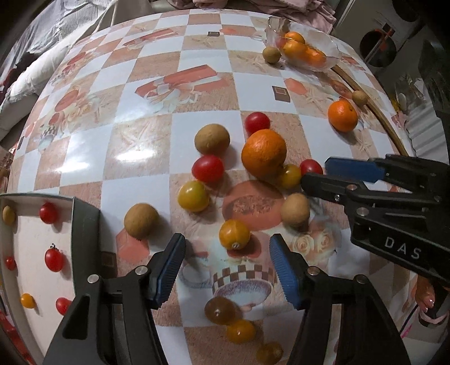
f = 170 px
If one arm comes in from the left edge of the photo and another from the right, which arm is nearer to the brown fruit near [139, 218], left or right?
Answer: left
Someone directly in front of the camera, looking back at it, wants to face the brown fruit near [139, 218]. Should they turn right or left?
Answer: right
